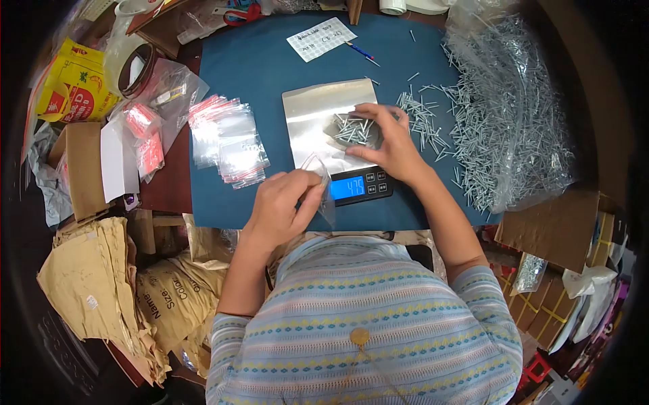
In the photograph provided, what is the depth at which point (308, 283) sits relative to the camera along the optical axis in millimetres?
220

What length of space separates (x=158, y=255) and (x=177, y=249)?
138mm

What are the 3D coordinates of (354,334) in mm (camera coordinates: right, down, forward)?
(30, 132, 174)

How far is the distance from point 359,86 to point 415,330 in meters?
0.362

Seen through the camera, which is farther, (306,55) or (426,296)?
(306,55)

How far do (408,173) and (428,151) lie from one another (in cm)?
12.8

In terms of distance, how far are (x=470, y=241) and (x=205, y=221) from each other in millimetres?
708

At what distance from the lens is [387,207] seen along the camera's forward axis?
0.383 m

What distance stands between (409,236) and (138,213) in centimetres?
81.9

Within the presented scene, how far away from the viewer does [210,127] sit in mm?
342

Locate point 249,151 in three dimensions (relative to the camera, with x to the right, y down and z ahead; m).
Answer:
(-0.140, -0.093, 0.359)

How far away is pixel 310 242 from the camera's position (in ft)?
1.281

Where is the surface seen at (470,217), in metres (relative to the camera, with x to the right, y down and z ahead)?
(0.332, 0.036, 0.387)

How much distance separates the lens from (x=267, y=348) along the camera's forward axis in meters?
0.167

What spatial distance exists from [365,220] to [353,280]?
183 mm

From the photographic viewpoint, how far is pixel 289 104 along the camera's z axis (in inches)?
12.67

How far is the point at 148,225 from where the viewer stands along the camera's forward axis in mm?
509

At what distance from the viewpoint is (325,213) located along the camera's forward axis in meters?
0.289

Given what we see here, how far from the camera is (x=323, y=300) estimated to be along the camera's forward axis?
203 millimetres
